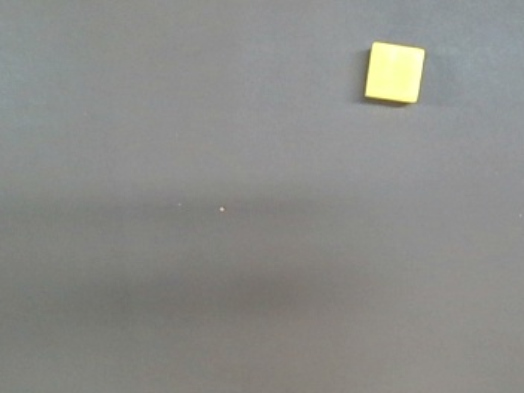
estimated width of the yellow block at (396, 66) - 0.049 m
